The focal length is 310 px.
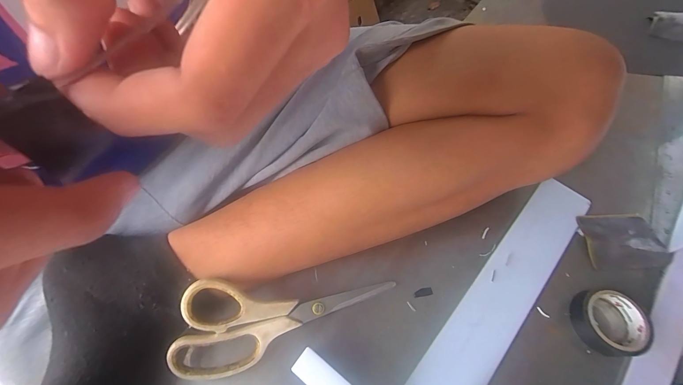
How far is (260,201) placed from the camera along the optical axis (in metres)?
0.271

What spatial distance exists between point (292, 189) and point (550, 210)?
265 millimetres

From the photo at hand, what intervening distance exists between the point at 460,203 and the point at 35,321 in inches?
16.54

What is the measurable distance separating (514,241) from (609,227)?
3.84 inches

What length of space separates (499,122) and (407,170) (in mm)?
82

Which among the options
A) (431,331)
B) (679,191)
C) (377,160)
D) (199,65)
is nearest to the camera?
(199,65)

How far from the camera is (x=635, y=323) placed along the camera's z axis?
0.268 m

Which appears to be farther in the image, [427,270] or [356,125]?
[427,270]

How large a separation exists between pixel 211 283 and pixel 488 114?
0.257 metres

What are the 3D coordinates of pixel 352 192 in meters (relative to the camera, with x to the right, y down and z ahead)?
(0.009, 0.000, 0.247)

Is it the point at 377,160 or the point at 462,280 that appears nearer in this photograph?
the point at 377,160

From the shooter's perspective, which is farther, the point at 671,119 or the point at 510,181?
the point at 671,119

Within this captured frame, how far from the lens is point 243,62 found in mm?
74

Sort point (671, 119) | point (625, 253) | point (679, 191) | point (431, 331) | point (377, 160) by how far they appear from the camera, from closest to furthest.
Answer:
point (377, 160) → point (431, 331) → point (625, 253) → point (679, 191) → point (671, 119)

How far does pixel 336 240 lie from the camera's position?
266 mm

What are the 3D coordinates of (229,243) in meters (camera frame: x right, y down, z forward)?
(-0.093, 0.042, 0.261)

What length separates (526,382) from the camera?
0.256 m

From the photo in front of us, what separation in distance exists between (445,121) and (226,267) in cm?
21.5

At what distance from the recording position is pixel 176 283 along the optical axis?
0.830 ft

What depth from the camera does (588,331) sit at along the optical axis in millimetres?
271

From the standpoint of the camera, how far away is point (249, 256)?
0.259 m

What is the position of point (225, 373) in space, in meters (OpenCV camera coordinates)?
(-0.092, 0.143, 0.249)

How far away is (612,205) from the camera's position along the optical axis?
323mm
